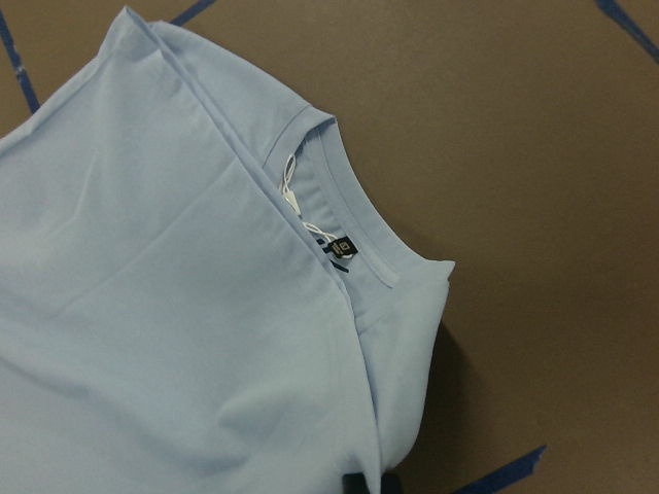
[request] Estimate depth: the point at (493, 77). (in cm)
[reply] It's roughly 31.1 centimeters from the lens.
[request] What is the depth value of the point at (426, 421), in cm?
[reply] Around 28.4 centimeters.
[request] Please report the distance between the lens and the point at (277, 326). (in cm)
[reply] Depth: 29.7 centimeters.
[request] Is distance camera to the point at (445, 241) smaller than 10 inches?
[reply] no
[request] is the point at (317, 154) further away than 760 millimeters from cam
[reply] no
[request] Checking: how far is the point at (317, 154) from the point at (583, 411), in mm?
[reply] It comes to 224 millimeters.
